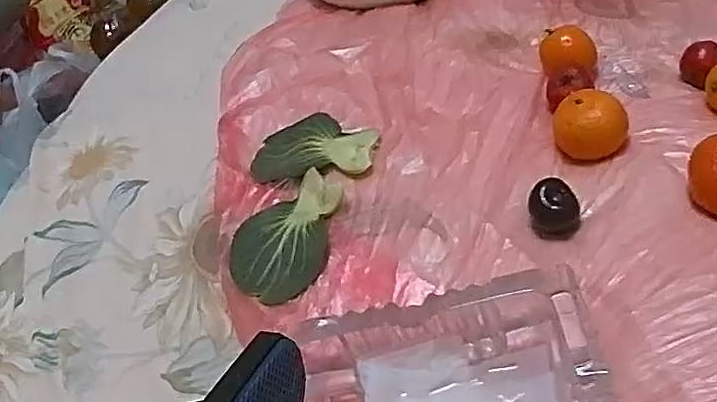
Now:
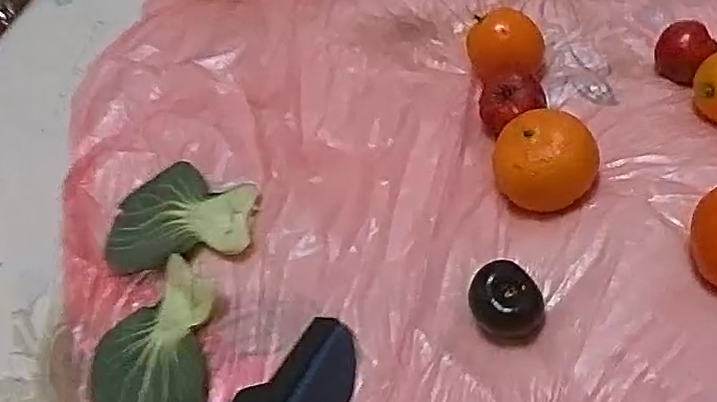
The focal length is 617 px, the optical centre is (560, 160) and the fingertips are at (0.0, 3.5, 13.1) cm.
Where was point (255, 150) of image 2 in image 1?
[377, 109]
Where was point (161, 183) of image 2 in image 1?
[302, 126]
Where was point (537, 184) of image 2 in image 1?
[581, 136]
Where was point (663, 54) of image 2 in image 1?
[685, 64]
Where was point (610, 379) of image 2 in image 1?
[620, 259]
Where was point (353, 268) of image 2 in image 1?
[446, 184]
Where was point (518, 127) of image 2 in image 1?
[571, 98]
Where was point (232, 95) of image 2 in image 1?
[359, 75]
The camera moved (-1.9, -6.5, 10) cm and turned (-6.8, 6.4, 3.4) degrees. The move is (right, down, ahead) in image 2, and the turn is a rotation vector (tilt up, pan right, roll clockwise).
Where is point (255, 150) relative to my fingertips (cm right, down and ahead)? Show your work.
Same point in image 1: (377, 109)
Lens distortion: noticeable, but triangulation still works here
Without the rotation = (377, 109) rotated by (6.8, -6.4, -3.4) degrees = (290, 44)
Shift in y = 44 - 150 = -106 px
Pixels from centre = 44 - 160 = -116 px
Depth = (focal length · move down - pixels from centre · move ahead) / shift = (617 · (-6.5) - (-116) · 10) / (-106) = (-4010.5 - (-1160)) / (-106) = -2850.5 / (-106) = 26.9 cm
Right of the camera ≈ -14.5 cm
Down from the camera ≈ -0.5 cm
From the fingertips = (right, down, depth) - fingertips = (-14.5, -0.5, 26.9) - (0.0, 3.5, 13.1) = (-14.5, -4.0, 13.8) cm
Would the fingertips close on that exact spot? no
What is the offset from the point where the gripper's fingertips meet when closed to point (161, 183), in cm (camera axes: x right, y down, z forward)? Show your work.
Same point in image 1: (302, 126)
Lens distortion: noticeable, but triangulation still works here
Without the rotation = (302, 126) rotated by (6.8, -6.4, -3.4) degrees = (209, 66)
Shift in y = 66 - 183 = -117 px
Pixels from centre = 66 - 160 = -94 px
Depth = (focal length · move down - pixels from centre · move ahead) / shift = (617 · (-6.5) - (-94) · 10) / (-117) = (-4010.5 - (-940)) / (-117) = -3070.5 / (-117) = 26.2 cm
Right of the camera ≈ -19.9 cm
Down from the camera ≈ 1.1 cm
From the fingertips = (right, down, depth) - fingertips = (-19.9, 1.1, 26.2) - (0.0, 3.5, 13.1) = (-19.9, -2.4, 13.1) cm
Would the fingertips close on that exact spot? no
